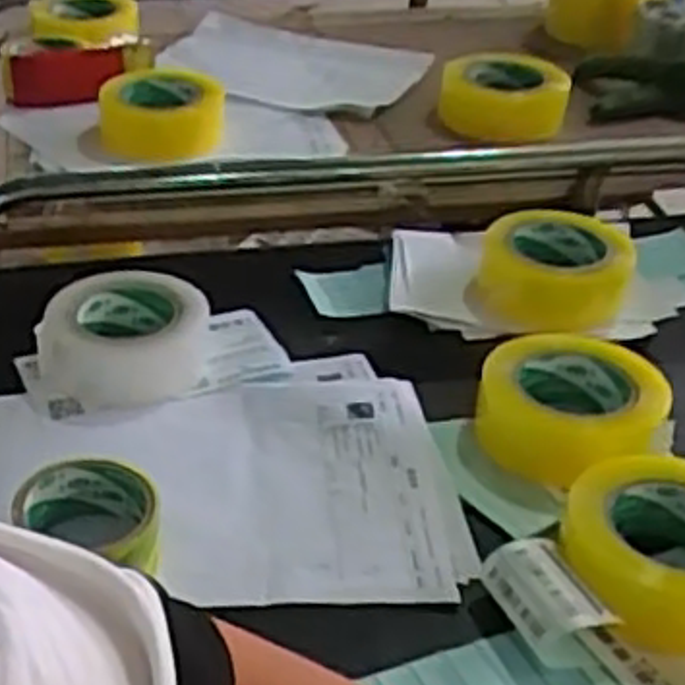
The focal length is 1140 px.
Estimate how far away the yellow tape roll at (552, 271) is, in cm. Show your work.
Endpoints: (474, 271), (635, 271)
Real span ≈ 14.3 cm
Span in pixels = 635 - 474 = 161 px
Depth = focal length * real span / span in pixels = 1140 * 14.3 / 161 = 101.3 cm
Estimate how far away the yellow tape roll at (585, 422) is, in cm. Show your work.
Endpoints: (473, 414), (671, 414)
Real span ≈ 14.7 cm
Span in pixels = 671 - 473 = 198 px
Depth = focal length * real span / span in pixels = 1140 * 14.7 / 198 = 84.6 cm
